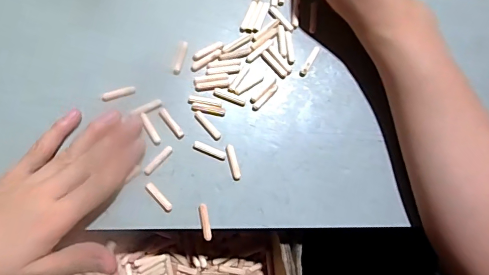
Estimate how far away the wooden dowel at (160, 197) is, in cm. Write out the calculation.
Opposite edges: (146, 183), (171, 211)
Physical size: about 3.1 cm
Size in the image = sqrt((171 - 146)^2 + (211 - 183)^2) = 38 px
Focal length: about 400 px
Depth = focal length * physical size / size in the image = 400 * 3.1 / 38 = 32.6 cm
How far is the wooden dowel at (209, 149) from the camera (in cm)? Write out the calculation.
Opposite edges: (192, 144), (226, 157)
Physical size: about 3.1 cm
Size in the image = sqrt((226 - 192)^2 + (157 - 144)^2) = 36 px
Depth = focal length * physical size / size in the image = 400 * 3.1 / 36 = 34.4 cm
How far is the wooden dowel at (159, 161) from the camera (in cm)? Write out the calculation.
Opposite edges: (144, 174), (172, 147)
Physical size: about 3.2 cm
Size in the image = sqrt((172 - 144)^2 + (174 - 147)^2) = 39 px
Depth = focal length * physical size / size in the image = 400 * 3.2 / 39 = 32.8 cm
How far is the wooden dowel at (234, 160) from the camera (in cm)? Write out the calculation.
Opposite edges: (228, 144), (238, 180)
Physical size: about 3.2 cm
Size in the image = sqrt((238 - 228)^2 + (180 - 144)^2) = 37 px
Depth = focal length * physical size / size in the image = 400 * 3.2 / 37 = 34.6 cm
